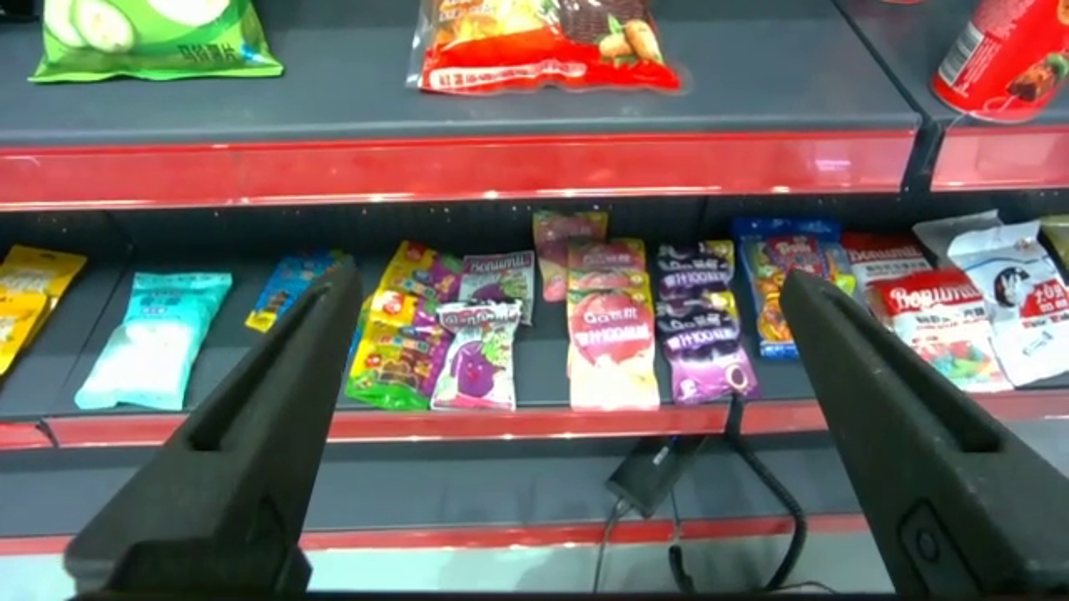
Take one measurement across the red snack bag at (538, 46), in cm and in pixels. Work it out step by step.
Actual span ≈ 16.4 cm
Edge pixels: (416, 46), (658, 46)
Span in the image = 658 - 416 = 242 px
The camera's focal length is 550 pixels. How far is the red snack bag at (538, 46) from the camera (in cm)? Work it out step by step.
Depth = focal length · actual span / span in the image = 550 · 16.4 / 242 = 37.3 cm
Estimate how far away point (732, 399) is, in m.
0.684
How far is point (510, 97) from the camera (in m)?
0.367
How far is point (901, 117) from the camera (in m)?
0.357
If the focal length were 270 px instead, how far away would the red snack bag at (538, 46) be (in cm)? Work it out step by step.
Depth = focal length · actual span / span in the image = 270 · 16.4 / 242 = 18.3 cm
